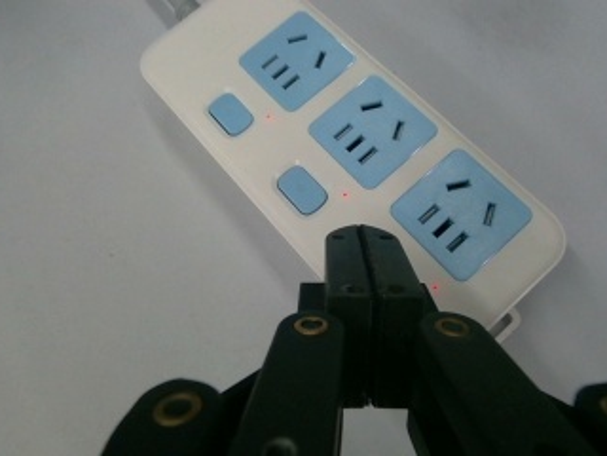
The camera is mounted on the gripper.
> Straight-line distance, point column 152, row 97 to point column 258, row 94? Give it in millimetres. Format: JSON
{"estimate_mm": 70}
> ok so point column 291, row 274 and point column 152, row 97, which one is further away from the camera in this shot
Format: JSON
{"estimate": "point column 152, row 97"}
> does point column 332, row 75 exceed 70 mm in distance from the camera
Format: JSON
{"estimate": true}
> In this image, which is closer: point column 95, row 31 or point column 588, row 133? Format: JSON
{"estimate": "point column 588, row 133"}
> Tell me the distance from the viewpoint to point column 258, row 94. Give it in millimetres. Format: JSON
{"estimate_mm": 156}
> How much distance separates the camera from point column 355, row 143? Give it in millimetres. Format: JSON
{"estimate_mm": 145}
